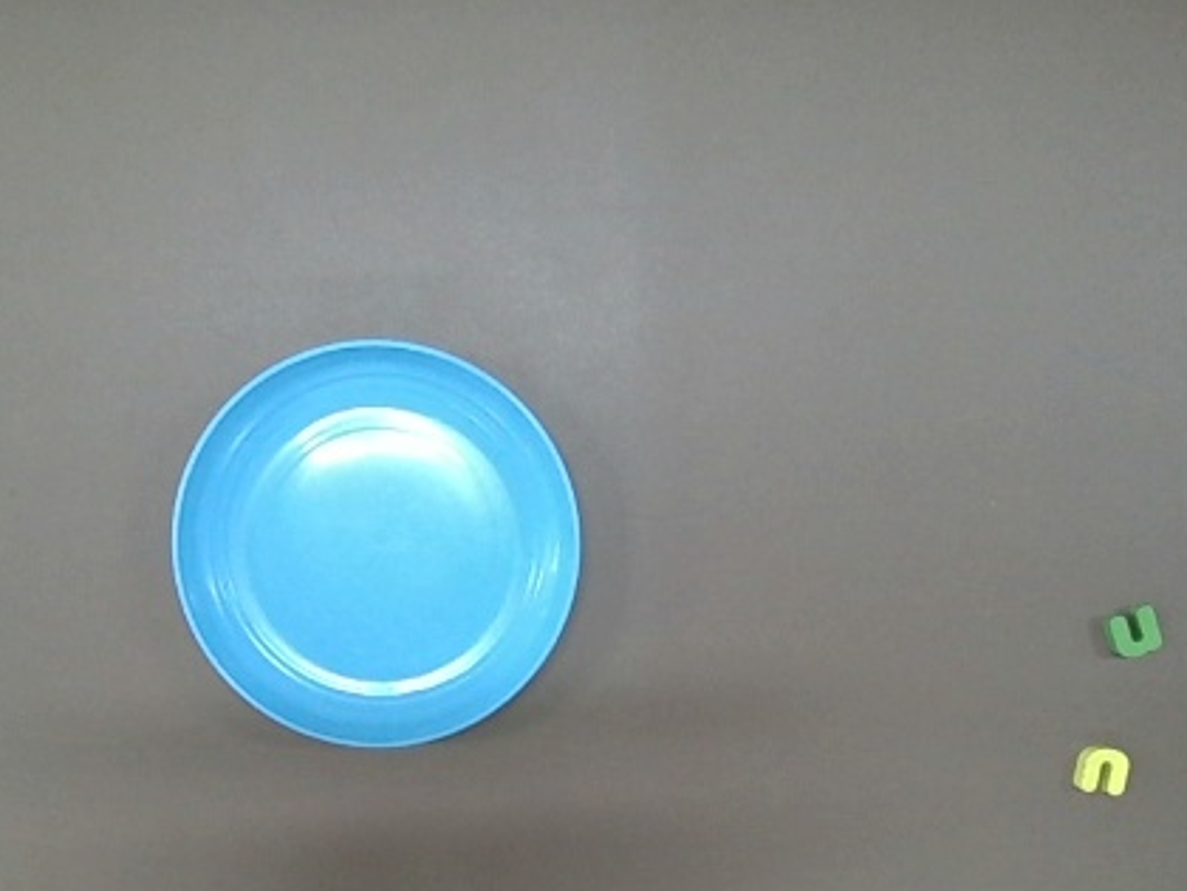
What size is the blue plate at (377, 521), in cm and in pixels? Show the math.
Actual size: about 19.7 cm
Edge pixels: (375, 340), (375, 745)
Size in the image = 745 - 340 = 405 px
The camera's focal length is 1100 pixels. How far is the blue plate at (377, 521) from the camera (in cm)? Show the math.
Distance from the camera = focal length * actual size / size in the image = 1100 * 19.7 / 405 = 53.5 cm
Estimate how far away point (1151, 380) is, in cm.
54.5
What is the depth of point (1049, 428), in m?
0.55
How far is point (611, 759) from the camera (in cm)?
56.7
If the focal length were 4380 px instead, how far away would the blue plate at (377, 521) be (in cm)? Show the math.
Distance from the camera = focal length * actual size / size in the image = 4380 * 19.7 / 405 = 213.1 cm
